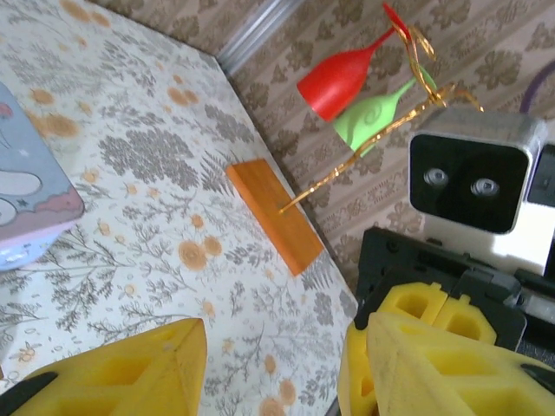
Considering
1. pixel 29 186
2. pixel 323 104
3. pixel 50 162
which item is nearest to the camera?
pixel 29 186

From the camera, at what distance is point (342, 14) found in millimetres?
703

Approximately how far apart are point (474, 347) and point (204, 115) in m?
0.60

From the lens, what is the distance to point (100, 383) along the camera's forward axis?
0.07 m

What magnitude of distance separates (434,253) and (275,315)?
34.6cm

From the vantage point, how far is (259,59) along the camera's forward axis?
2.651ft

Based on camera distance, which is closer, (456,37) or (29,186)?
(29,186)

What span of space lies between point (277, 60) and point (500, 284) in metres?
0.76

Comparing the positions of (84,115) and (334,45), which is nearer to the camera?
(84,115)

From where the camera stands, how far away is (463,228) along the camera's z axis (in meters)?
0.16

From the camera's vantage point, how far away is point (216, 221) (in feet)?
1.57

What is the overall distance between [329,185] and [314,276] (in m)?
0.23

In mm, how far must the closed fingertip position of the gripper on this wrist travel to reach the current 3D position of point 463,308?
74

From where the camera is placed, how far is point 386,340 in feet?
0.26

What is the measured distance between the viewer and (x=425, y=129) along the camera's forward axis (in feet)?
0.42

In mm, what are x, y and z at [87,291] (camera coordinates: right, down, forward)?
(-170, 73, 294)

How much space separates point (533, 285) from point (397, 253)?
0.190ft

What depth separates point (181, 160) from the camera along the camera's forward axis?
1.623 ft

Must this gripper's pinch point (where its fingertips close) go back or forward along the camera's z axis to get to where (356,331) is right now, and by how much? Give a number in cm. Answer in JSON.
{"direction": "forward", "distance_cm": 3.2}

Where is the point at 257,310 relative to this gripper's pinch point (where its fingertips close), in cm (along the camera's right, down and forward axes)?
(-3.2, 10.0, 35.2)

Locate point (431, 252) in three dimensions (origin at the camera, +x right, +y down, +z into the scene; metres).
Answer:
(0.070, 0.020, 0.155)

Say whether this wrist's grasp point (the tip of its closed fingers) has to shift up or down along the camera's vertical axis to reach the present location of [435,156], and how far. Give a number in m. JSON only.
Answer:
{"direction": "up", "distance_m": 0.054}

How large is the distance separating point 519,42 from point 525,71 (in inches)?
2.02

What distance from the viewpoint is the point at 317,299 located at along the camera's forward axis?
1.874 ft

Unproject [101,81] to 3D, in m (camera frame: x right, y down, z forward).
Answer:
(-0.242, -0.173, 0.454)

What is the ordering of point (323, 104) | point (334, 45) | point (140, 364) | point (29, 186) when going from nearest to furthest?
point (140, 364)
point (29, 186)
point (323, 104)
point (334, 45)

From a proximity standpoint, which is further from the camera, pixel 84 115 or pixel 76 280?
pixel 84 115
